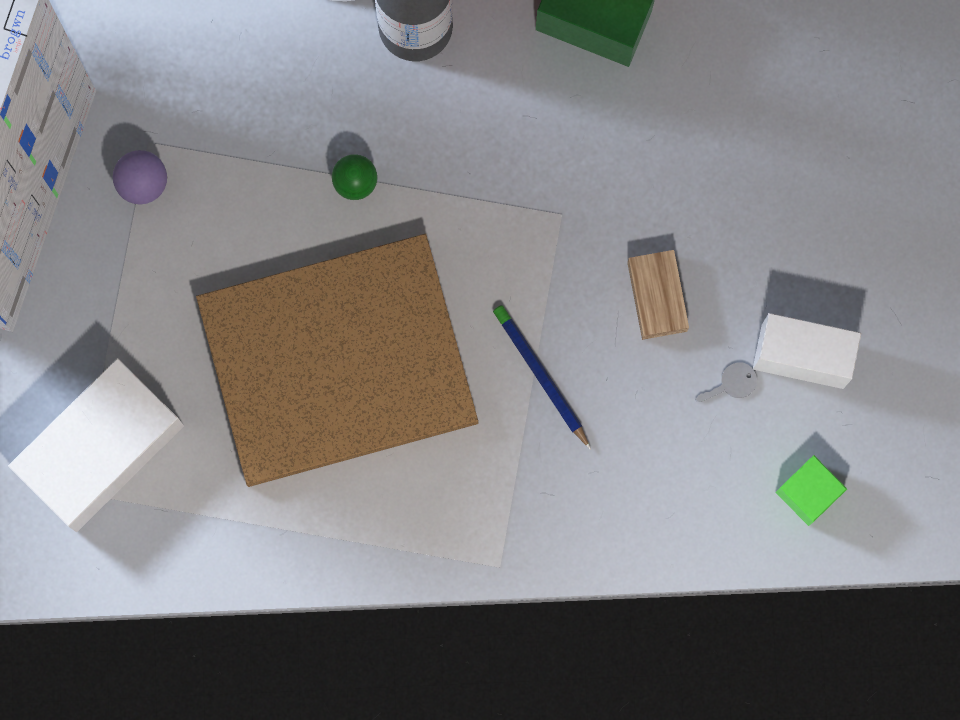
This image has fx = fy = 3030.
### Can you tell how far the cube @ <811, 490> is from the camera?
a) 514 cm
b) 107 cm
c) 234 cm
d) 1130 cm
c) 234 cm

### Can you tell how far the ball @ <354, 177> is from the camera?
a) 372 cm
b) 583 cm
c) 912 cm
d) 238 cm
d) 238 cm

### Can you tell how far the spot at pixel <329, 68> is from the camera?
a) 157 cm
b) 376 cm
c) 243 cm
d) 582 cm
c) 243 cm

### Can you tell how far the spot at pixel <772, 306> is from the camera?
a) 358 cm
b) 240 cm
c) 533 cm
b) 240 cm

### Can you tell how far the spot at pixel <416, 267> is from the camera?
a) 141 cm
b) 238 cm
b) 238 cm

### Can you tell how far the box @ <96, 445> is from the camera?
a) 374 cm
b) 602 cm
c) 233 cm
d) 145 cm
c) 233 cm

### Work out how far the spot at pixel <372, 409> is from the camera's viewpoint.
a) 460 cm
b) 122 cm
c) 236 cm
c) 236 cm

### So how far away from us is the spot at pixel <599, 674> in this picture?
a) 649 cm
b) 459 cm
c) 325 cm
c) 325 cm

